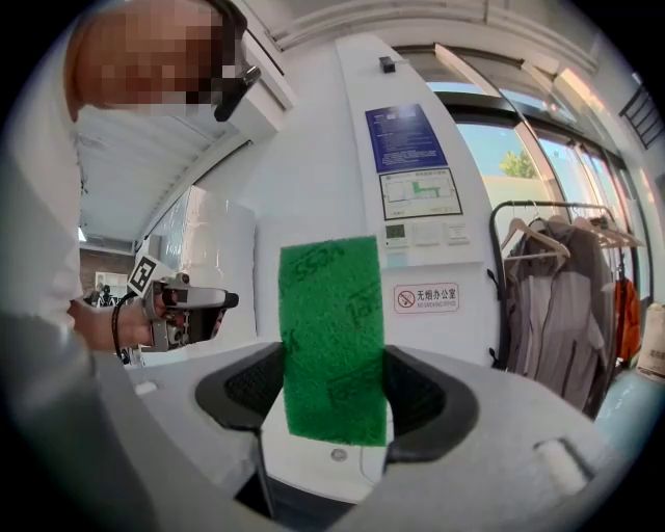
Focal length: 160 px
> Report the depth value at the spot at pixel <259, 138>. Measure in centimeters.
94.8 cm.
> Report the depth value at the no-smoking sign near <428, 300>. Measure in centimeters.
54.2 cm.
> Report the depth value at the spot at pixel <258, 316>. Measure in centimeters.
80.1 cm.
